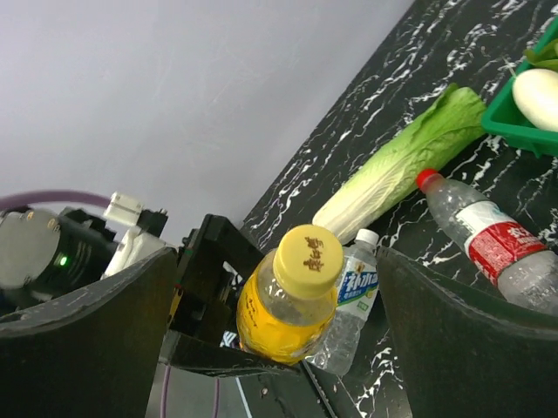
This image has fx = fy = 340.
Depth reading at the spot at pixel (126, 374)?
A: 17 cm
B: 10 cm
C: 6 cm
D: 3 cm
B
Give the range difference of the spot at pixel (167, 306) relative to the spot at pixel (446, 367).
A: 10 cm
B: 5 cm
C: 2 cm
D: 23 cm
B
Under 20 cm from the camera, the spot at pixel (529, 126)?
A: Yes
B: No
B
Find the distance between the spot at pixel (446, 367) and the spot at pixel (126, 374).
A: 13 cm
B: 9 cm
B
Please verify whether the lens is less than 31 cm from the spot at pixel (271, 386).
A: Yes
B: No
B
